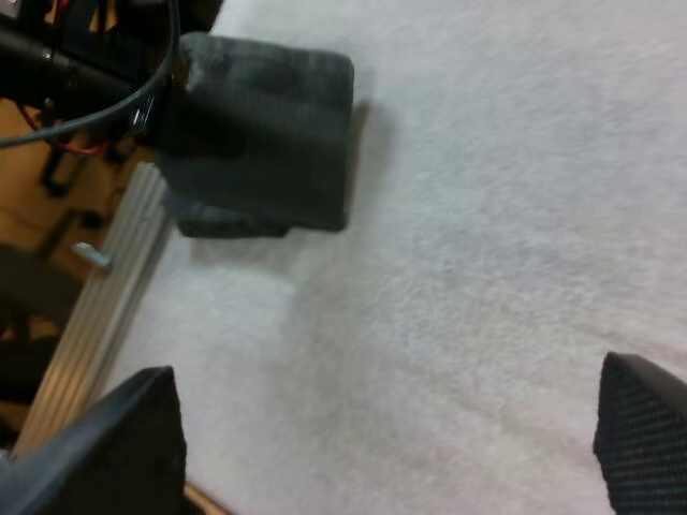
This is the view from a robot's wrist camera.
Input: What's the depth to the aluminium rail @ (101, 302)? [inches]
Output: Somewhere near 27.8 inches.
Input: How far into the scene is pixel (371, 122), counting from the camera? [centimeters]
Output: Looks like 55.1 centimeters.
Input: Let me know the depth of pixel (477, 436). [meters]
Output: It's roughly 0.411 meters from the lens.
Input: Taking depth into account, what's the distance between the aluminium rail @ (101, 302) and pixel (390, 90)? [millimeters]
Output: ~386 millimeters
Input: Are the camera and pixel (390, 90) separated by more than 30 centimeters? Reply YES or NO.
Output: YES
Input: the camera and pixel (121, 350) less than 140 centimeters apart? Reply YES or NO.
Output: YES
